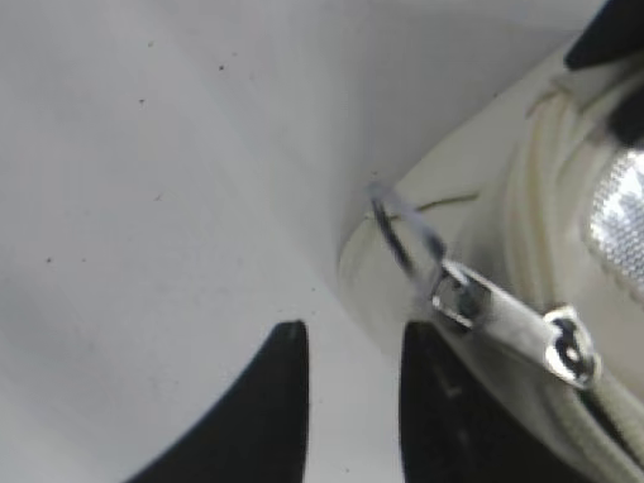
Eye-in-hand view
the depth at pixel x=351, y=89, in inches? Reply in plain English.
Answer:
The estimated depth of pixel x=351, y=89 from the camera is 9.3 inches.
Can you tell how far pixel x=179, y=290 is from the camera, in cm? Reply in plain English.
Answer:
Seen from the camera, pixel x=179, y=290 lies at a depth of 21.9 centimeters.
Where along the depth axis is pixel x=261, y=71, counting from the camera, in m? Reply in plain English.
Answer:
The depth of pixel x=261, y=71 is 0.230 meters.
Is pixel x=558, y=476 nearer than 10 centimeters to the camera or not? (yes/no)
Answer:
yes
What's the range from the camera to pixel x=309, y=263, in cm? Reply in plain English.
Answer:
The distance from the camera to pixel x=309, y=263 is 22.8 centimeters.
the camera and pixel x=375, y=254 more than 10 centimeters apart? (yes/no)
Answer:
yes
